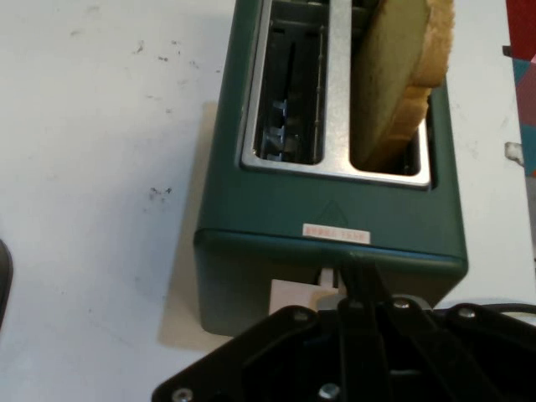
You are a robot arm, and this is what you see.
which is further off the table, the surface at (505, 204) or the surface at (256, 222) surface at (256, 222)
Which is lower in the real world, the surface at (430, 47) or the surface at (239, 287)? surface at (239, 287)
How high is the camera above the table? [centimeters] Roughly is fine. 36
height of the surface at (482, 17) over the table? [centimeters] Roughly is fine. 0
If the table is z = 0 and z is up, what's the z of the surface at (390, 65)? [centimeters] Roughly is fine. 17
